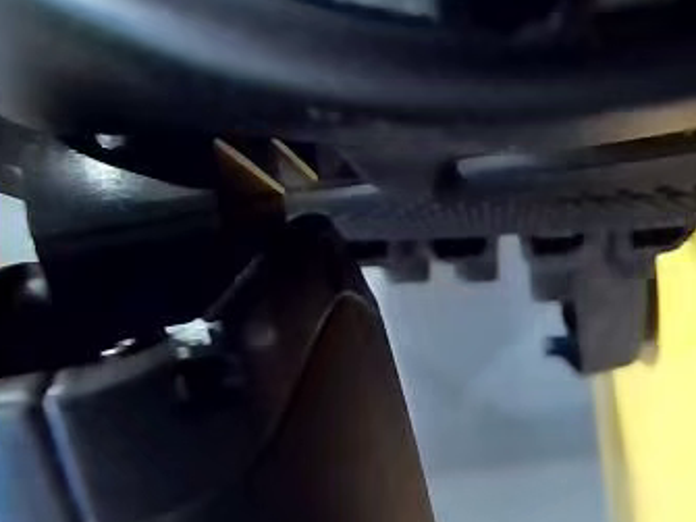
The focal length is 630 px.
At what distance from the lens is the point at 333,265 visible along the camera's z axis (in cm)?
7.8

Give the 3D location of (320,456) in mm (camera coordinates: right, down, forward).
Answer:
(-3, 19, 62)

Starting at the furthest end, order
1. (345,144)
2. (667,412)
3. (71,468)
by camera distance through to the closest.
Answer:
(667,412) > (345,144) > (71,468)

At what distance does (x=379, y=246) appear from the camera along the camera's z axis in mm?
132

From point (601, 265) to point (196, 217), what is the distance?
0.092 meters

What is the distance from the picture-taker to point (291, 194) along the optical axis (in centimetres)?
10.6

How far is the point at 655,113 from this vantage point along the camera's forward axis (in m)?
0.061

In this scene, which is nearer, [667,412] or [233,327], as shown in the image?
[233,327]

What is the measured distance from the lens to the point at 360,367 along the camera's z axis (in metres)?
0.073

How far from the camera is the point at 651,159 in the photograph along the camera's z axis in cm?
7.3

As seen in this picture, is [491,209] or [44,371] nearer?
[44,371]

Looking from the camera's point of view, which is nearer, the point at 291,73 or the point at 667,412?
the point at 291,73

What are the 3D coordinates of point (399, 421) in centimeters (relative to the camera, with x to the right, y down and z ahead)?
(0.7, 2.1, 8.1)

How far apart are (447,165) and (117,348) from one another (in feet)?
0.136

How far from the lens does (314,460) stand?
6.1 cm

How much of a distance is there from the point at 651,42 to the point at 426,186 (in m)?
0.033

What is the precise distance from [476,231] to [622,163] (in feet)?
0.114

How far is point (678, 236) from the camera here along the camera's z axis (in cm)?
11.6

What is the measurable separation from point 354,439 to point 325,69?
0.038m

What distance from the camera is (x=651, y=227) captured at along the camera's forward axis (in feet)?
0.346

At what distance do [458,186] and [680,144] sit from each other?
0.028m

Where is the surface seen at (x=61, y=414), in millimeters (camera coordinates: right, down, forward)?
(-21, 11, 49)

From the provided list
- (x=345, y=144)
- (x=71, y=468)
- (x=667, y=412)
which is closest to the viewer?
(x=71, y=468)
